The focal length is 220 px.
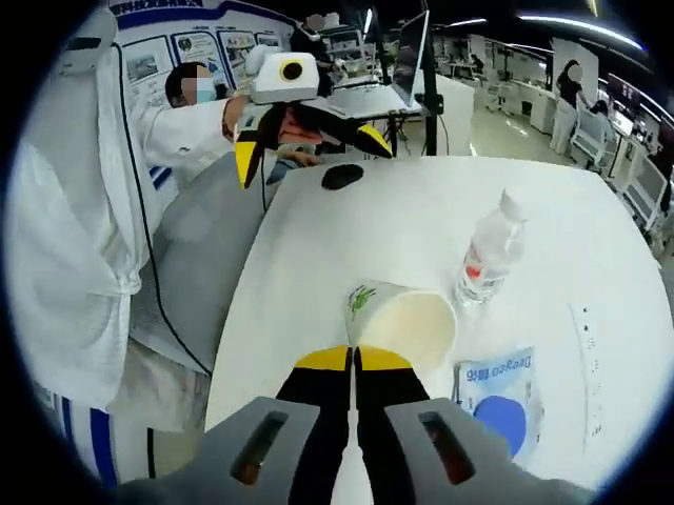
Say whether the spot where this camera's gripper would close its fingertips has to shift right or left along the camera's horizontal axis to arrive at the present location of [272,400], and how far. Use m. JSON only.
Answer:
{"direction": "left", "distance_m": 0.036}

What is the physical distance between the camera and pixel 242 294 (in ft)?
1.111

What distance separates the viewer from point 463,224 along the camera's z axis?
36.5cm

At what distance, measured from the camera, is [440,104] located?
1.665 ft

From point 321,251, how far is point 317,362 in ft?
0.949

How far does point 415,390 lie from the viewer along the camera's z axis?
0.216 feet

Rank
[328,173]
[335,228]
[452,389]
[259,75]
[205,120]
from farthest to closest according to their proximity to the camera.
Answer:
[328,173] > [335,228] > [205,120] > [452,389] > [259,75]

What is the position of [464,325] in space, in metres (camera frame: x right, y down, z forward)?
(0.153, 0.106, 0.252)

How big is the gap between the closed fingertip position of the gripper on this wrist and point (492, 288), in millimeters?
177

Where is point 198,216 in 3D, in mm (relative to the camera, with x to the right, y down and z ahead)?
(-279, -55, 342)

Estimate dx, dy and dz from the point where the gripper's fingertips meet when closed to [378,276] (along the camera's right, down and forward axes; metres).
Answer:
(0.033, -0.010, 0.198)

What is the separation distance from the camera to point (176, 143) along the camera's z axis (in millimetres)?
248

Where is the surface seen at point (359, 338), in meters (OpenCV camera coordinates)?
(0.006, 0.050, 0.113)

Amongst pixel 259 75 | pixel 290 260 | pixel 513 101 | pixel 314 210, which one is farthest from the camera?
pixel 513 101

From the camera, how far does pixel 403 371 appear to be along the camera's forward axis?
0.078 m

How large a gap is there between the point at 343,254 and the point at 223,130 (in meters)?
0.278

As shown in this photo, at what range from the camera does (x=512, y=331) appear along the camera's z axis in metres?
0.226

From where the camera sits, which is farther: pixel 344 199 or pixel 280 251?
pixel 344 199

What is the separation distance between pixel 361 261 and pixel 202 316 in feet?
0.914

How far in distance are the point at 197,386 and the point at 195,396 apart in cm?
1.9

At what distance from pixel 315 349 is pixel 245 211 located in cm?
32.7

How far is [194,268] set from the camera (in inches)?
12.15

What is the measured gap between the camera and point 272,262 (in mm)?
375

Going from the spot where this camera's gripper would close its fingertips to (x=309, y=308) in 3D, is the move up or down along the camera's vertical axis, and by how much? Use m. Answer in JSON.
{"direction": "down", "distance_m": 0.035}

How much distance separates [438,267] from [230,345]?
34.0cm

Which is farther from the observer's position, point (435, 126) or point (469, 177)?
point (435, 126)

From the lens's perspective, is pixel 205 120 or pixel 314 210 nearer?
pixel 205 120
